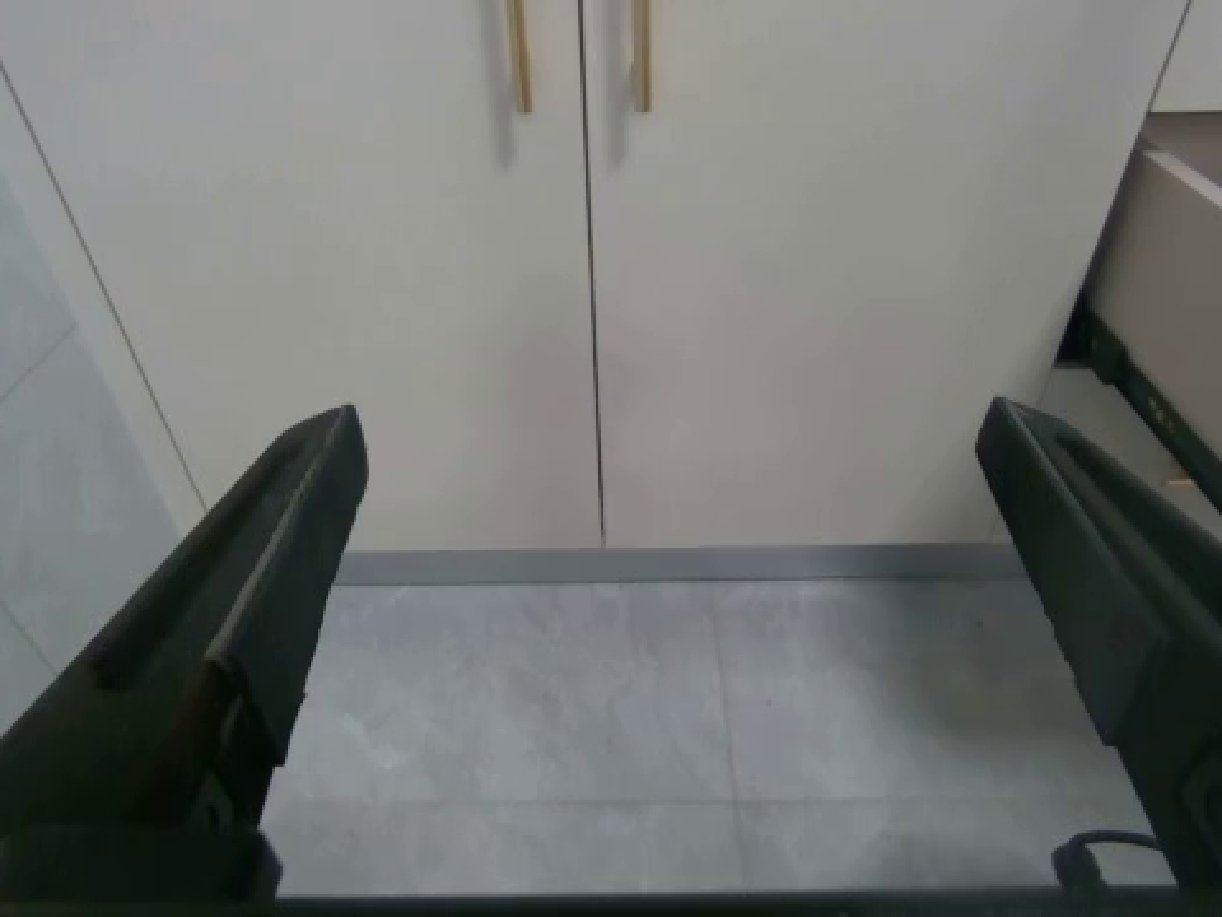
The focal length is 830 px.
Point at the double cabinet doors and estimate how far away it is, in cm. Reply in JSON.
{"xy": [826, 255], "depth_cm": 66.2}
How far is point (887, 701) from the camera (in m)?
0.850
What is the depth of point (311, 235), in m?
0.643
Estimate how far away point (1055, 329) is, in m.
0.707
